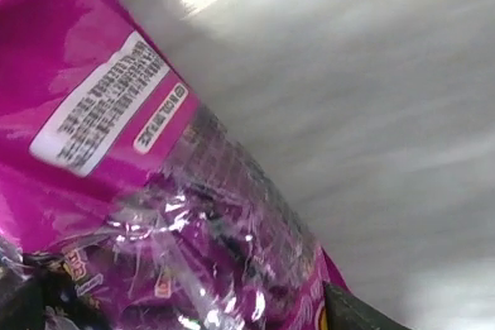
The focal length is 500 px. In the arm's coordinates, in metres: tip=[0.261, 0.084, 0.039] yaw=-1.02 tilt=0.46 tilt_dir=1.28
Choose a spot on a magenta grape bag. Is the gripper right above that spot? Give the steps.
Magenta grape bag: pixel (20, 137)
Going straight down, the gripper lands at: (176, 294)
Gap right in the picture ≈ -0.029 m
Gap up in the picture ≈ 0.053 m
Picture right, in the arm's axes = (cos(yaw), sin(yaw)) = (cos(-1.02), sin(-1.02)) = (0.523, -0.852)
Picture up, in the arm's axes = (-sin(yaw), cos(yaw)) = (0.852, 0.523)
Move = gap right × picture right + gap up × picture up = -0.029 × (0.523, -0.852) + 0.053 × (0.852, 0.523) = (0.030, 0.052) m
Goal = tip + move = (0.261, 0.084) + (0.030, 0.052) = (0.291, 0.136) m
Distance to move = √(0.030² + 0.052²) = 0.060 m
Lined up (within 0.02 m)? 0.060 ≥ 0.02, so no
